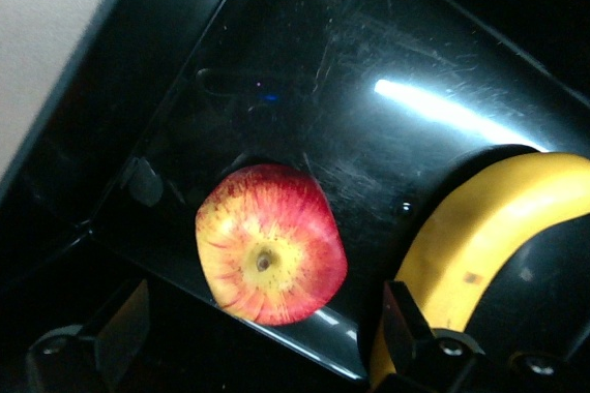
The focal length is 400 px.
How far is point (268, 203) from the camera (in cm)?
16.4
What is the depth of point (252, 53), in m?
0.216
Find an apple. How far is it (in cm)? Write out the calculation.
Location: (270, 247)
Endpoints: (202, 267), (334, 223)
Size in the image = √((334 - 202)² + (267 - 223)²) = 139 px
Actual size ≈ 5.8 cm
Depth = focal length · actual size / size in the image = 400 · 5.8 / 139 = 16.7 cm
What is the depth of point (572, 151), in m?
0.236
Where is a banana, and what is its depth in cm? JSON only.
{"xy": [532, 191], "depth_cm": 20.1}
